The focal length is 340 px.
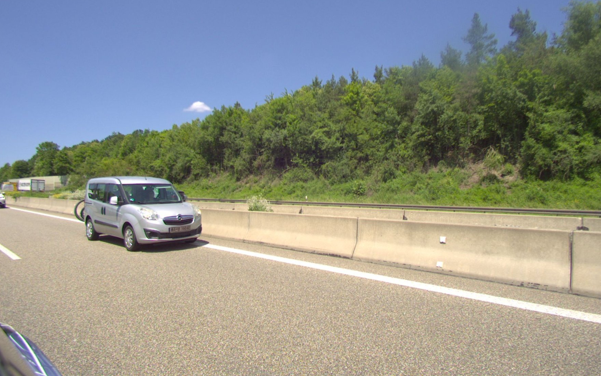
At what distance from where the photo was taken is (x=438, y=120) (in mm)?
34381

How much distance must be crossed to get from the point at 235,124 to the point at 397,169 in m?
31.2

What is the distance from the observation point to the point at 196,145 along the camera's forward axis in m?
63.4

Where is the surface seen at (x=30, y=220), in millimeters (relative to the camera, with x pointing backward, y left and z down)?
(-17346, 13733, 1576)

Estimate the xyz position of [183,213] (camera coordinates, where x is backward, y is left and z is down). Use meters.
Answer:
(-8.99, 3.10, 0.66)

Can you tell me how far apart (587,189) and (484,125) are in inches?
443

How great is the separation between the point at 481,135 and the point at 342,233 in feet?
99.3

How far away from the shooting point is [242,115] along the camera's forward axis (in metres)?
69.1

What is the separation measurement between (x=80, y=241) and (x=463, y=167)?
108 ft

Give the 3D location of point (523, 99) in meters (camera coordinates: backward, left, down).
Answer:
(-30.93, -20.37, -7.88)

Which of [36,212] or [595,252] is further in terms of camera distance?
[36,212]

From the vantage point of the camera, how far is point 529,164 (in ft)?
98.0

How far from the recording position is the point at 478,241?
5483mm

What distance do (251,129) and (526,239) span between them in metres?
50.7

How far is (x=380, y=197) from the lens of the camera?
33.9m

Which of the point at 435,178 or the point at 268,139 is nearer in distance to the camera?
the point at 435,178

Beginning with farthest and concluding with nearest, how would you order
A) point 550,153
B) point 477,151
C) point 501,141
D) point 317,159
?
point 317,159
point 477,151
point 501,141
point 550,153

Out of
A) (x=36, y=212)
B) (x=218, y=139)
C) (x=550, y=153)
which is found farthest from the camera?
(x=218, y=139)

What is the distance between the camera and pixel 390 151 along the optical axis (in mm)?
38358

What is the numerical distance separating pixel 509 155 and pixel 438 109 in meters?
8.22

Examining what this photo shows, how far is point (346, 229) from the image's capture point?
7209 mm

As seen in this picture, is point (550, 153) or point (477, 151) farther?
point (477, 151)

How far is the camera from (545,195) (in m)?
24.6
